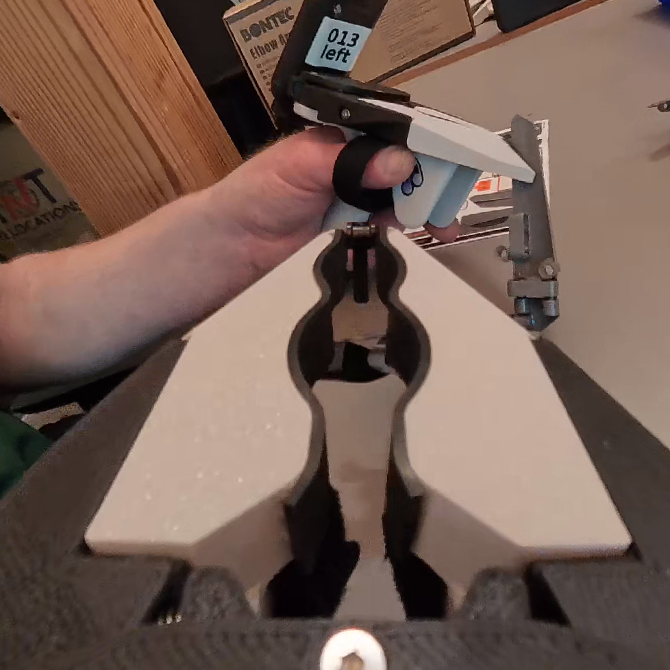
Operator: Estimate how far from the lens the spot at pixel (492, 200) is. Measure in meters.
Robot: roughly 0.39 meters
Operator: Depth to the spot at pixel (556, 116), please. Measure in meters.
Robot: roughly 0.44 meters
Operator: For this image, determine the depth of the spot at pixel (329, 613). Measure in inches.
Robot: roughly 9 inches
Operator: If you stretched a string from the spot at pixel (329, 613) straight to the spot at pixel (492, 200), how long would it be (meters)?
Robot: roughly 0.29 meters
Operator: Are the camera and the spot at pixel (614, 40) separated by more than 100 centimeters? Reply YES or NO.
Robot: NO
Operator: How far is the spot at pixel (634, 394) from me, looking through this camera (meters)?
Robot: roughly 0.23 meters
